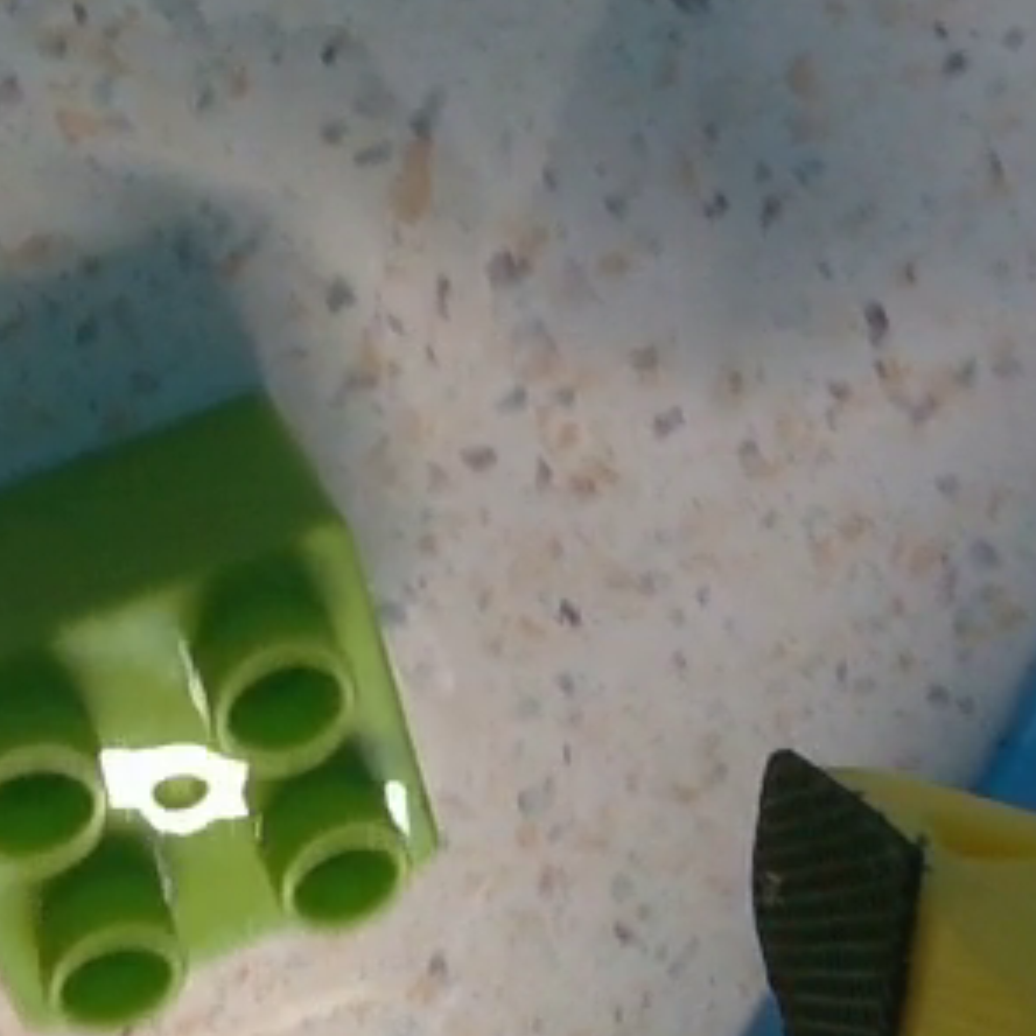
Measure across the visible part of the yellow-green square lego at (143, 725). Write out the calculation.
Physical size ≈ 3.6 cm
Endpoints: (47, 471), (229, 952)
Size in pixels = √((229 − 47)² + (952 − 471)²) = 514 px
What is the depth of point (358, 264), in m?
0.099
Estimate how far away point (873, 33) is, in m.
0.104
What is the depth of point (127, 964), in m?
0.091
